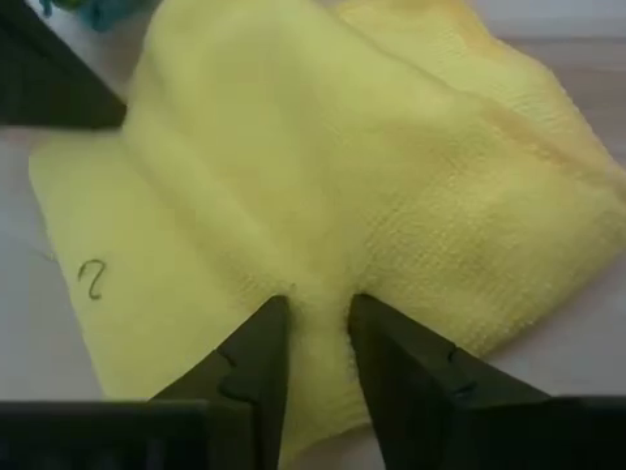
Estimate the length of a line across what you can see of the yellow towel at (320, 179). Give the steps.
Real size ≈ 15.3 cm
Edges: (80, 320), (527, 58)
Size in pixels = √((527 − 80)² + (320 − 58)²) = 518 px
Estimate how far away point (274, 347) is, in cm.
7.5
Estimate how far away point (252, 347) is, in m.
0.074
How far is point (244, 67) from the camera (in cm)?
14.1
